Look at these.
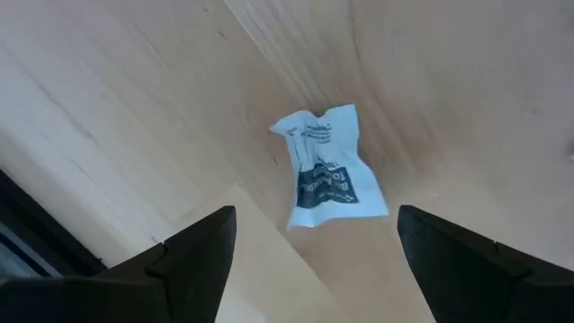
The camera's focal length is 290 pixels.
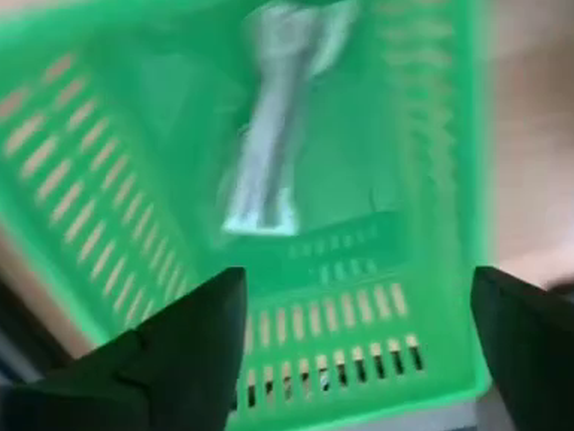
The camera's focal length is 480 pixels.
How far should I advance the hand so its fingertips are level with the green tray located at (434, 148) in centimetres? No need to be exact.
Estimated 3 cm.
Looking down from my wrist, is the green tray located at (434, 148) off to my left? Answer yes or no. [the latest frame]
No
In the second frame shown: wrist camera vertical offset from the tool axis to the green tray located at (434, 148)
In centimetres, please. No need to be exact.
Should be 2 cm up.
